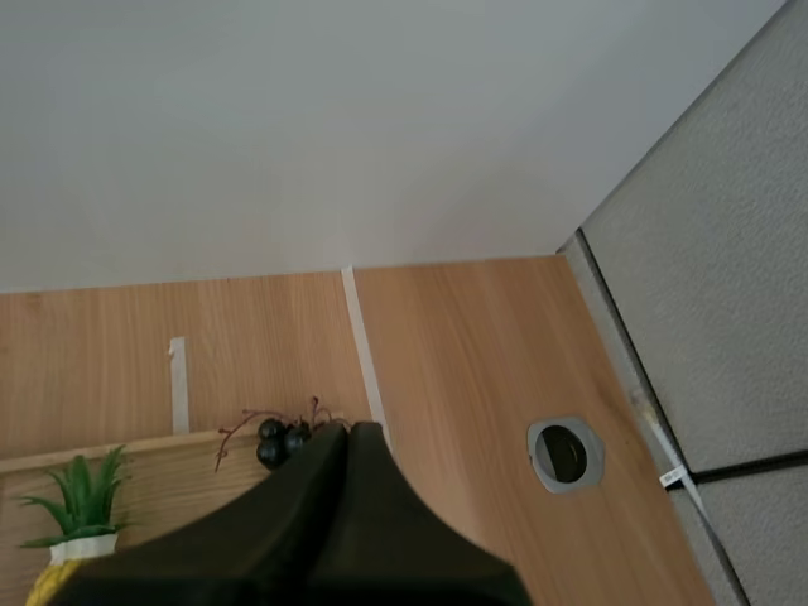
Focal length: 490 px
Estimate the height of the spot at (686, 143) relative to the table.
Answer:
19.7 centimeters
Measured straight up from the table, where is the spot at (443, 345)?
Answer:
0.0 centimeters
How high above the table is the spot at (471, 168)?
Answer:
14.9 centimeters
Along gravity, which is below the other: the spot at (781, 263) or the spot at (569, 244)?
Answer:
the spot at (569, 244)
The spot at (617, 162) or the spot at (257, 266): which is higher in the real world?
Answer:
the spot at (617, 162)
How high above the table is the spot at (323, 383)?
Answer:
0.0 centimeters
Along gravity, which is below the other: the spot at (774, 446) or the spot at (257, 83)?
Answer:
the spot at (774, 446)
